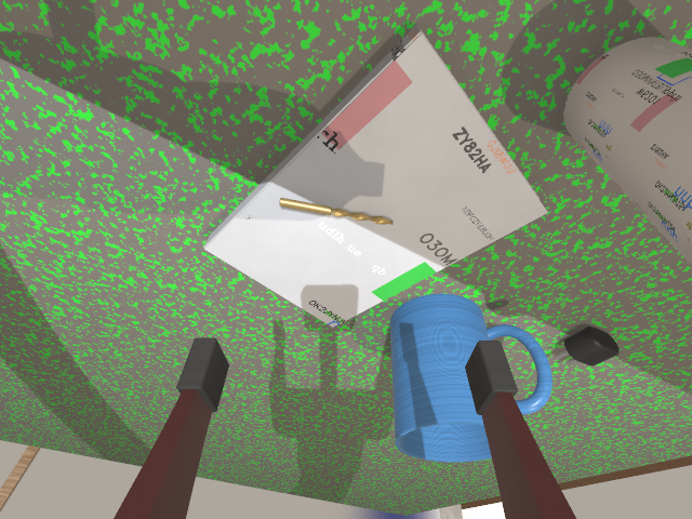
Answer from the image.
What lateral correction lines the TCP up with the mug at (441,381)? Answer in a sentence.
It's 6.9 cm to the right.
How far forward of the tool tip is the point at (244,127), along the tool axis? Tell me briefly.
13.4 cm more.
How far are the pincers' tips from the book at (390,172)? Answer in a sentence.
I estimate 11.7 cm.
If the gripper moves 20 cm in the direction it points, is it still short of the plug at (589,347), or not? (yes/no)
No
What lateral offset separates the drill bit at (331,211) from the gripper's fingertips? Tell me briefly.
1.1 cm to the left.
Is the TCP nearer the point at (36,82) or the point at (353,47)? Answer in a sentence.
The point at (353,47) is nearest.
